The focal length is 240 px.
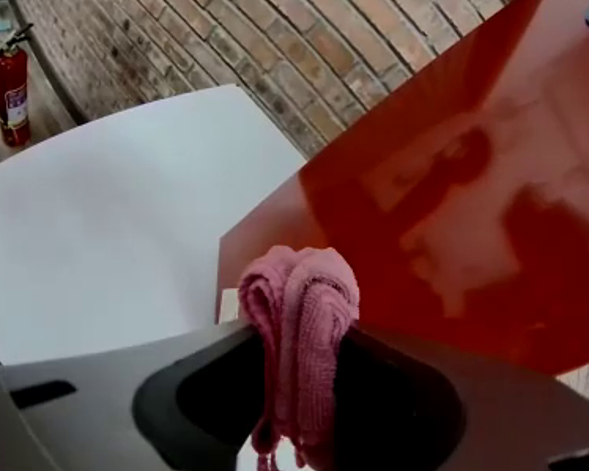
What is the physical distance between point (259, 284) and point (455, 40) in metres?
0.515

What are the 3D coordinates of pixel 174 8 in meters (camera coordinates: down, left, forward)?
(-0.554, 0.318, 0.403)

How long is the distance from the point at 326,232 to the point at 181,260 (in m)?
0.183

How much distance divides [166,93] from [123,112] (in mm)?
404

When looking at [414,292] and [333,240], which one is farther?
[333,240]

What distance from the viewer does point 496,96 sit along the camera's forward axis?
0.273ft

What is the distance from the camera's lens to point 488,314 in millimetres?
77

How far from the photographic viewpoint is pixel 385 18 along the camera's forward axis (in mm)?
309

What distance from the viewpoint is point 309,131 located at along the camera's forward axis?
0.505m

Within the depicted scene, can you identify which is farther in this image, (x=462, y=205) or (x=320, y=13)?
(x=320, y=13)

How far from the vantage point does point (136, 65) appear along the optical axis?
21.14 inches

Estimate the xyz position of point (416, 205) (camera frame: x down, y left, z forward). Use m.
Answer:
(-0.014, -0.062, 0.113)

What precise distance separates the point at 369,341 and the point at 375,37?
19.50 inches

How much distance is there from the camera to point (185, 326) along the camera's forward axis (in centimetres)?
23.3

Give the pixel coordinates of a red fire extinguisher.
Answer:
(11, 93)

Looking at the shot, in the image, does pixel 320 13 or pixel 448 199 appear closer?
pixel 448 199

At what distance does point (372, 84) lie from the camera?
1.301ft

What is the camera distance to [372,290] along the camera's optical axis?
0.122 metres

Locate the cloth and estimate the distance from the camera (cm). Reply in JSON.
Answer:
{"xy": [301, 323], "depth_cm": 9.1}
